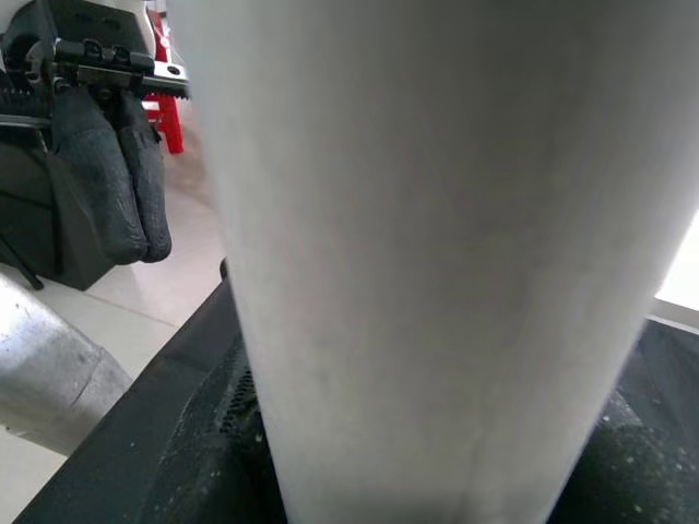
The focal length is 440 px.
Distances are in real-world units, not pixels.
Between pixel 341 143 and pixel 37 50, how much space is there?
188 millimetres

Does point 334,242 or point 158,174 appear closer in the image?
point 334,242

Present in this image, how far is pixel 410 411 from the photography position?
56mm

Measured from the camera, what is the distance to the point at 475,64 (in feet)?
0.123

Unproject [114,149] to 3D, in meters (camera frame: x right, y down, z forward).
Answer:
(-0.085, -0.041, 0.161)

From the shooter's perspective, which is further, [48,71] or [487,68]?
[48,71]

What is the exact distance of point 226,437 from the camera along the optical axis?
62mm

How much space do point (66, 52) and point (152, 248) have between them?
0.257ft

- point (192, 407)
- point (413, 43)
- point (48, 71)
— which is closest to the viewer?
point (413, 43)

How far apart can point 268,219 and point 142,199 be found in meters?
0.135

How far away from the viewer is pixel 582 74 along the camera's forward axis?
0.123 feet

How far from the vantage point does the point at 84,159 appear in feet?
0.500

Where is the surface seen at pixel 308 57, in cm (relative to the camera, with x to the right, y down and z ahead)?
(-0.4, -1.8, 4.0)

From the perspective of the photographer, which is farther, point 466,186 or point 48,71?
point 48,71

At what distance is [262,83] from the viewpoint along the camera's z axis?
4.3cm

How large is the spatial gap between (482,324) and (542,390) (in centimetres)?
1.4

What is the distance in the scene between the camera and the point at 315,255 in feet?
0.160

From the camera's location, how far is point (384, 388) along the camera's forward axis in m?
0.055

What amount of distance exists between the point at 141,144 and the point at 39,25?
2.39 inches

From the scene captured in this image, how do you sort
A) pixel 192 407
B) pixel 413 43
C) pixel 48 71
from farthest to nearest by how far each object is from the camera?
pixel 48 71 → pixel 192 407 → pixel 413 43

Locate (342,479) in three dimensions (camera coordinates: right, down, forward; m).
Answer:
(-0.001, 0.030, 0.061)

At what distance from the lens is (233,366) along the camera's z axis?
7.0 cm
